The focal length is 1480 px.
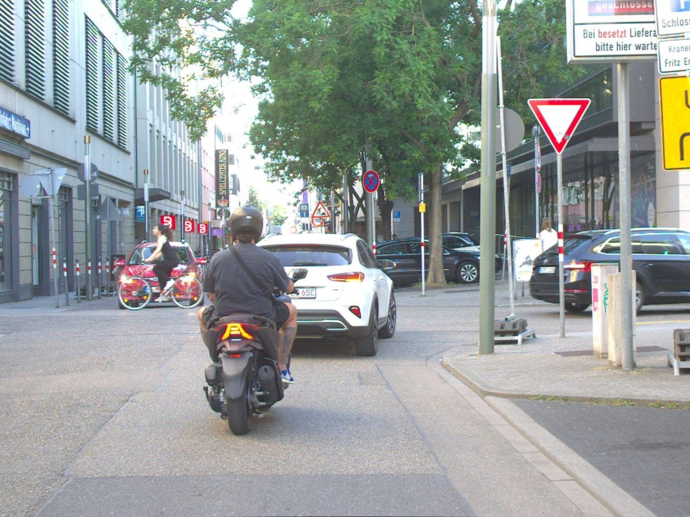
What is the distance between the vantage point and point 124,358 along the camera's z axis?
59.0 ft

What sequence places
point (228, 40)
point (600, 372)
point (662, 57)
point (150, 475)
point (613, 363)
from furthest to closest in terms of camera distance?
point (228, 40), point (613, 363), point (600, 372), point (662, 57), point (150, 475)

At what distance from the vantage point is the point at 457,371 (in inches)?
656

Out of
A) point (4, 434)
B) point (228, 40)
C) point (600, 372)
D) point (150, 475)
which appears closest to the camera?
point (150, 475)

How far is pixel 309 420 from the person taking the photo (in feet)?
39.5

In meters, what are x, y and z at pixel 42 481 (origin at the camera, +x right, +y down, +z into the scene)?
(-1.90, 1.39, 9.29)

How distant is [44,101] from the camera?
4125cm

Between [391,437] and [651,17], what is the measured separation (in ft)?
17.6

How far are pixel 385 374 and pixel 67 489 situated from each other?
7258mm

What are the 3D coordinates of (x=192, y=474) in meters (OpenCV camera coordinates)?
(-0.98, 1.37, 9.45)

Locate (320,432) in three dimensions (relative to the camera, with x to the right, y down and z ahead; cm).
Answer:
(-19, 131, 1119)

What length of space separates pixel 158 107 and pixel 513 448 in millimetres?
67057

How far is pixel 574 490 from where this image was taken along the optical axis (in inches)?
353

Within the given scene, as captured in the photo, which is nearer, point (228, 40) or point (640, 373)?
point (640, 373)

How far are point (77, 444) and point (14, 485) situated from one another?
4.93 feet

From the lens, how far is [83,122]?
159ft

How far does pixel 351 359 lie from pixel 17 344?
18.7 ft

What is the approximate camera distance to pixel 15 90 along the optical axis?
3726 cm

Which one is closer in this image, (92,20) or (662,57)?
(662,57)

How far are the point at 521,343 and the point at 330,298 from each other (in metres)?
3.22

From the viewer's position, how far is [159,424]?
11634 millimetres

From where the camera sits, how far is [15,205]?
39064mm
